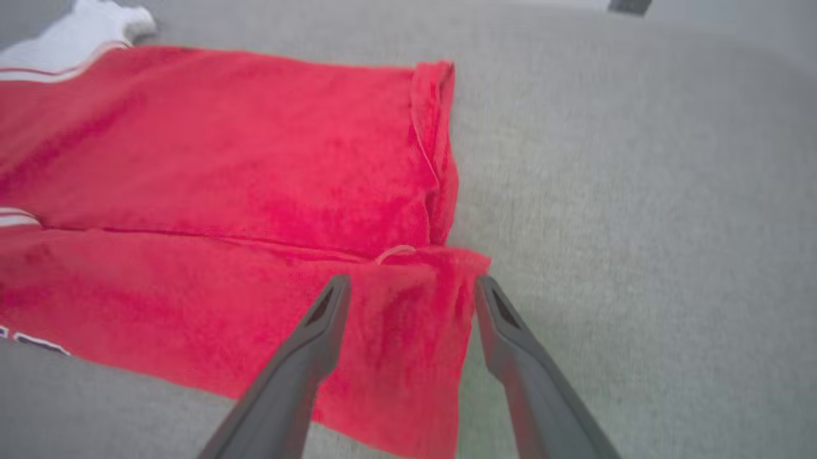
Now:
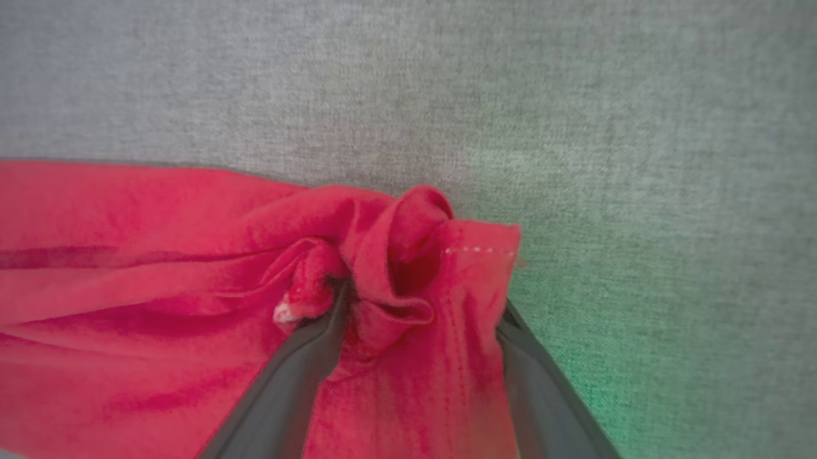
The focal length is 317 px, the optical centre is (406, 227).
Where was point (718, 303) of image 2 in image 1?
[564, 287]
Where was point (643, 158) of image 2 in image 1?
[527, 218]
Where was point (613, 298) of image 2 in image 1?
[515, 281]
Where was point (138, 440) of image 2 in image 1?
[218, 348]
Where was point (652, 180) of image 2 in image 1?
[531, 228]
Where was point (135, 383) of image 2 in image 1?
[231, 307]
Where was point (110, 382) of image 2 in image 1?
[210, 306]
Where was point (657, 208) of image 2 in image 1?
[534, 240]
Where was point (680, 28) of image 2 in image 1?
[542, 169]
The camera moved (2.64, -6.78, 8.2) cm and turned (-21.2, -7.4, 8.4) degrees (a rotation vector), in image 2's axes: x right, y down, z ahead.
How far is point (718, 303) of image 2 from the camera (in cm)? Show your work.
In image 1: (564, 287)
Lens distortion: too large to triangulate
Estimated depth: about 8.6 cm
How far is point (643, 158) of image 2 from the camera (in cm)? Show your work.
In image 1: (527, 218)
Lens distortion: small
Without the rotation = (527, 218) rotated by (21.2, 7.4, -8.4) degrees = (579, 64)
Parallax in y = 64 - 158 = -94 px
Pixels from centre = 64 - 227 = -163 px
Depth = (focal length * move down - pixels from centre * move ahead) / parallax = (317 * (-6.78) - (-163) * 8.2) / (-94) = (-2149.26 - (-1336.6)) / (-94) = -812.66 / (-94) = 8.6 cm
